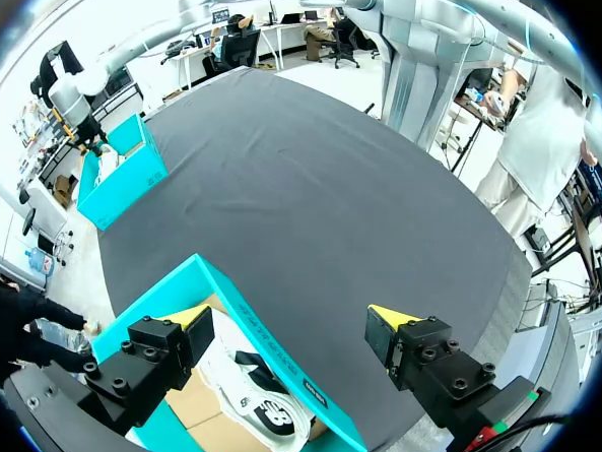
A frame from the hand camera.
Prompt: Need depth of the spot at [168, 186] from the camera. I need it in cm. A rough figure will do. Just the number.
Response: 53

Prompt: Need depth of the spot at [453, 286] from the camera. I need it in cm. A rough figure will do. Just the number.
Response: 37

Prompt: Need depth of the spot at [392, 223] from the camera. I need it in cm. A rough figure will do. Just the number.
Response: 45

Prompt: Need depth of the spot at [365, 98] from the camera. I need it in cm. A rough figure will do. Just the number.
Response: 208

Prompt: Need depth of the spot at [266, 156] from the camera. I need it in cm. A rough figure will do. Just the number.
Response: 56

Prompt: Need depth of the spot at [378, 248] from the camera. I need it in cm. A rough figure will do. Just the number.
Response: 43

